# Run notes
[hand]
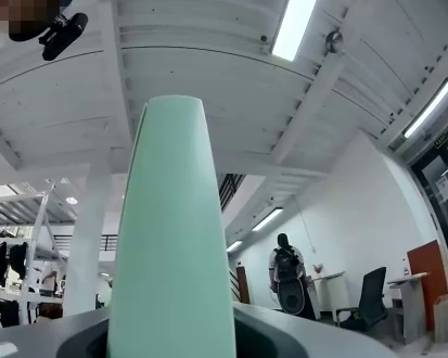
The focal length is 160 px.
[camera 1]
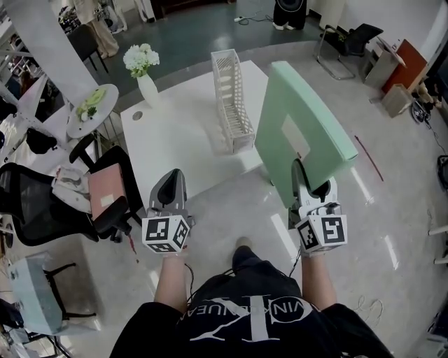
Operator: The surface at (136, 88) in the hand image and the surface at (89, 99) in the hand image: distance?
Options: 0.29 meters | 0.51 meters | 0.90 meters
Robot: 0.51 meters
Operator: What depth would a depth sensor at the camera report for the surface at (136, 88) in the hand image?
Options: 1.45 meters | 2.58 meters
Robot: 1.45 meters
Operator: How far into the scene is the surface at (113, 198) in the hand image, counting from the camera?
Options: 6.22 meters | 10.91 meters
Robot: 6.22 meters
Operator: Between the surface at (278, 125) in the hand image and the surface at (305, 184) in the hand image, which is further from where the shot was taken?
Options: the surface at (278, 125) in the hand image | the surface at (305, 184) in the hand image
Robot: the surface at (305, 184) in the hand image
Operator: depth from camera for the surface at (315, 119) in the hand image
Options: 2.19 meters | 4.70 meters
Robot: 2.19 meters
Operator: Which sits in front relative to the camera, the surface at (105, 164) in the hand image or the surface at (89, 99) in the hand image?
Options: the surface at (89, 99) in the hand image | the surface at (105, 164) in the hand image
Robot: the surface at (89, 99) in the hand image
